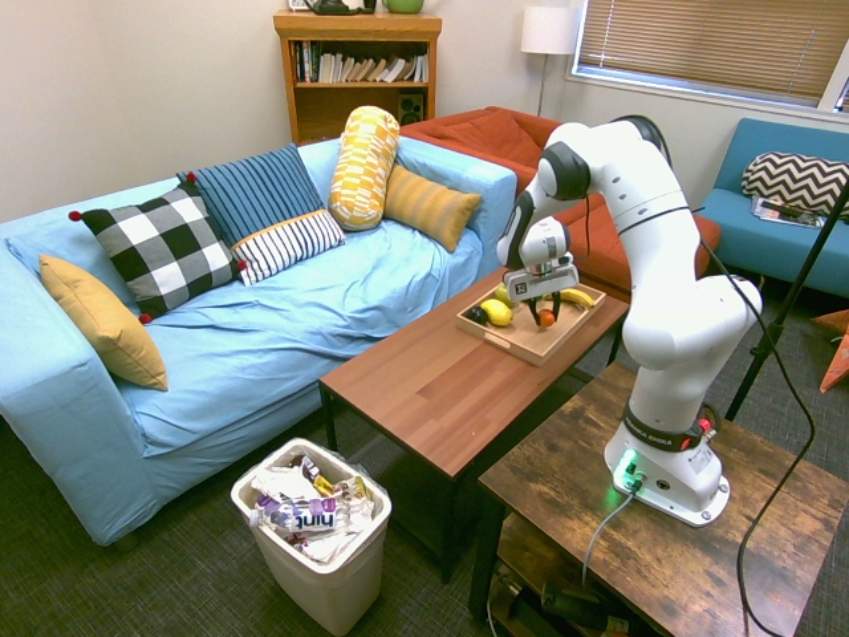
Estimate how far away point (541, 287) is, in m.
1.440
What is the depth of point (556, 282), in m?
1.438
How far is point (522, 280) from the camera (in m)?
1.427
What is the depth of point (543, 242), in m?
1.265
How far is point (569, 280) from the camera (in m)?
1.439
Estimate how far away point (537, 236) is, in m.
1.267
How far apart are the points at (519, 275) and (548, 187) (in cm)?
36.9
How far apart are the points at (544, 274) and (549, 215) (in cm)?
29.9
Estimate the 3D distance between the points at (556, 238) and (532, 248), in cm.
6.5
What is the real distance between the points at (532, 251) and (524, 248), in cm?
3.3
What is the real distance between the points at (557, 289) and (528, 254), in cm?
23.6
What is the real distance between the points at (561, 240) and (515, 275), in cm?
19.5
